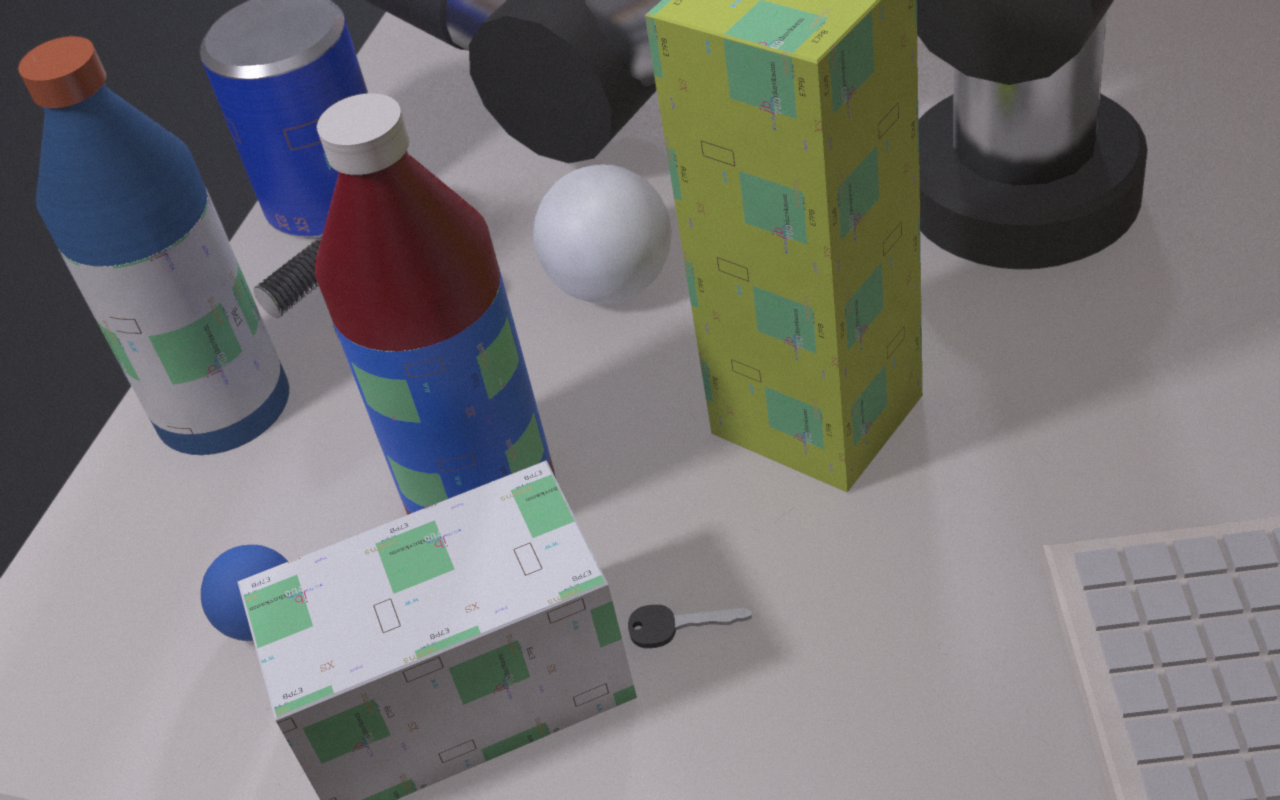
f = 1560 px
Between the bottle seen at (421, 313) and the surface at (980, 17), the one lying at greater depth is the surface at (980, 17).
The picture puts the box seen at (438, 640) at a depth of 548 mm.
In this photo, of the surface at (532, 191) and the key seen at (667, 623), the one closer to the camera is the key seen at (667, 623).
